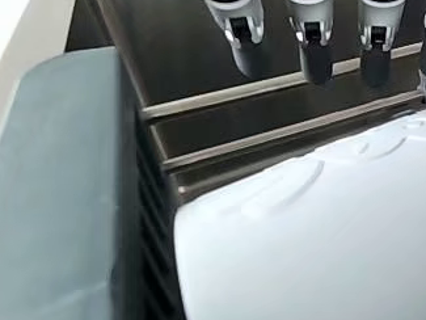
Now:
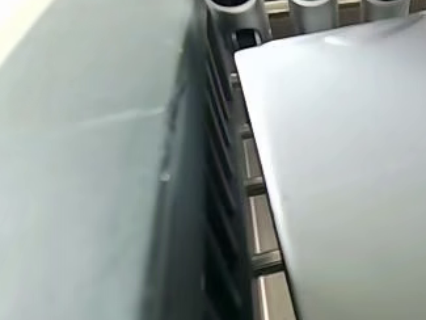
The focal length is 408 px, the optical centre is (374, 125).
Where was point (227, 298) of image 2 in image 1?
on the gripper
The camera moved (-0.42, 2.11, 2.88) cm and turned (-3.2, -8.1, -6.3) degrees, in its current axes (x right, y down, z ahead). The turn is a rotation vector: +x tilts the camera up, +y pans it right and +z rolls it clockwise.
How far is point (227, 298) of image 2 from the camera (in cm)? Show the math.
Match in image 1: it moves with the camera, so can't triangulate
Depth ≈ 6.9 cm
